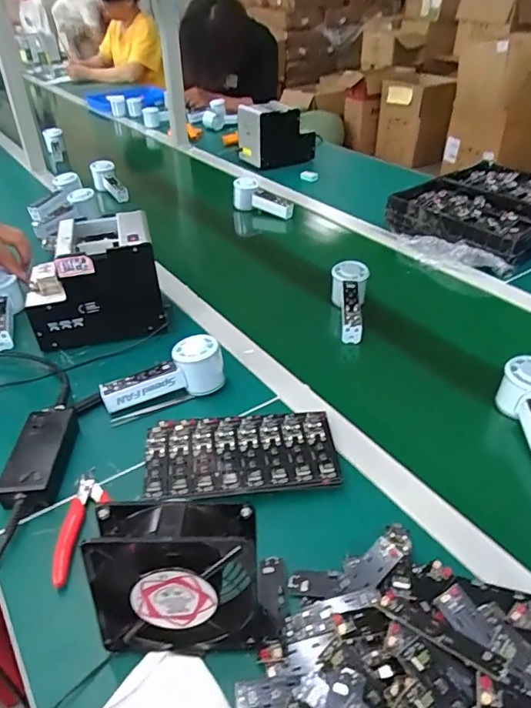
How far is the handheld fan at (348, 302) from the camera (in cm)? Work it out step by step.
Edges: (350, 260), (350, 344)
Physical size ≈ 13.0 cm
Apparent size = 344 − 260 = 84 px
Focal length ≈ 500 px
Depth = focal length × physical size / apparent size = 500 × 13.0 / 84 = 77.4 cm
